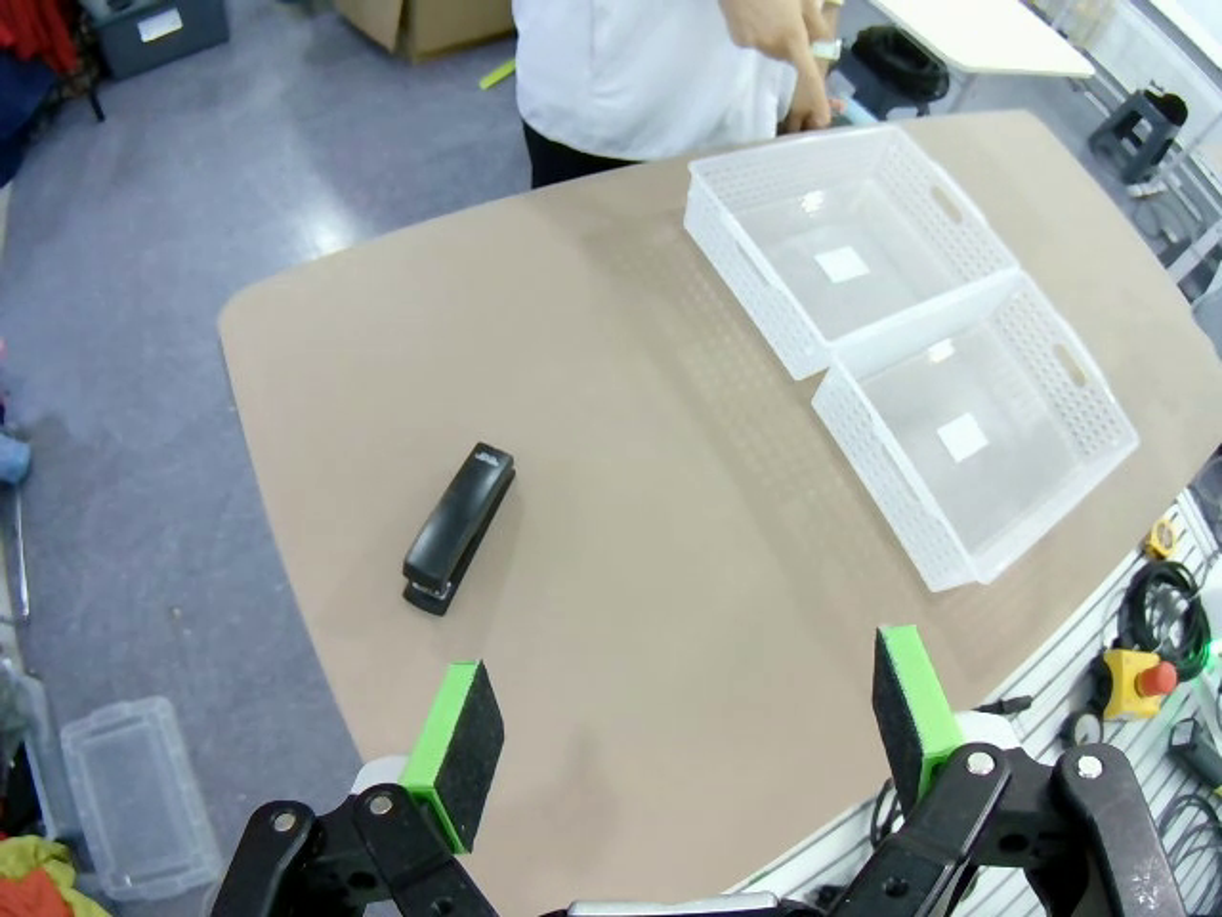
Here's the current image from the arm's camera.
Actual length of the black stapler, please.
11.8cm
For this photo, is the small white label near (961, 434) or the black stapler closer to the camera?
the black stapler
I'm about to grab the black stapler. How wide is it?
3.5cm
